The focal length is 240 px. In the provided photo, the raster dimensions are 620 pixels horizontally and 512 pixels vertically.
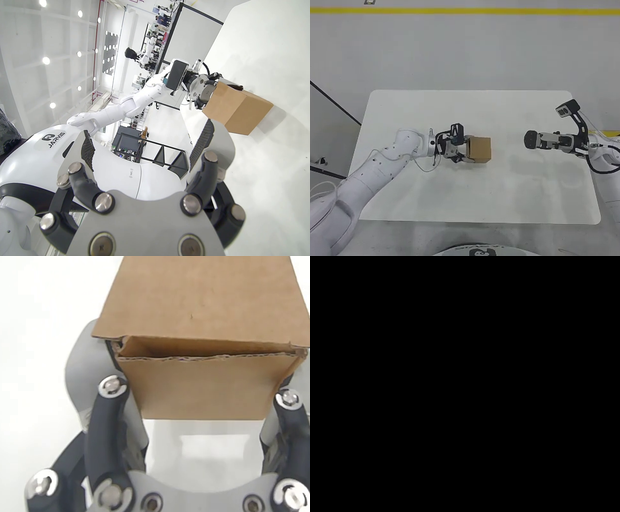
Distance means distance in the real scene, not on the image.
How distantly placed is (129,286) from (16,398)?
0.202 m

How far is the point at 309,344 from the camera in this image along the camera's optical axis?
0.250 ft

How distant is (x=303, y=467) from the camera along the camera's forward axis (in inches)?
2.65

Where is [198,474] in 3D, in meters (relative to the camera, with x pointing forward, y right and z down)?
(0.199, 0.035, 0.071)

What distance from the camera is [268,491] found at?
6.4 cm

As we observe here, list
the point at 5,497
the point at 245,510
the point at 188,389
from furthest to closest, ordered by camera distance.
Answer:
the point at 5,497
the point at 188,389
the point at 245,510

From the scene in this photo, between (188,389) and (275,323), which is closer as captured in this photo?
(275,323)

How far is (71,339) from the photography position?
26.1 centimetres

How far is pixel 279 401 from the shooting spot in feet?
0.272

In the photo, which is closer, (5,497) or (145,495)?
(145,495)

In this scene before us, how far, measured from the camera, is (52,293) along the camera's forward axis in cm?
28.4

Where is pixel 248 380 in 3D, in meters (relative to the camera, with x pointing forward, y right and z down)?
(0.099, 0.039, -0.001)

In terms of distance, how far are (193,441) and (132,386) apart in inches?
4.52

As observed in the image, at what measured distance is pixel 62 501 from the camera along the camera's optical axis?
84 millimetres

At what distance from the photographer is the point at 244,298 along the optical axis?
89 mm

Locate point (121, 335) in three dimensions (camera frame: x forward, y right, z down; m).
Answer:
(0.090, -0.012, -0.018)

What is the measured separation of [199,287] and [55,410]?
193 millimetres

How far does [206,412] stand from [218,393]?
0.022m

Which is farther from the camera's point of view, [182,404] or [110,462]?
[182,404]

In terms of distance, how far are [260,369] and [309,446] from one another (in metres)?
0.033

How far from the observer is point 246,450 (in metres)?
0.196

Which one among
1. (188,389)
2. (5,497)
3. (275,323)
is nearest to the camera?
(275,323)

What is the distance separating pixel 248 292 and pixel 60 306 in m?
0.240
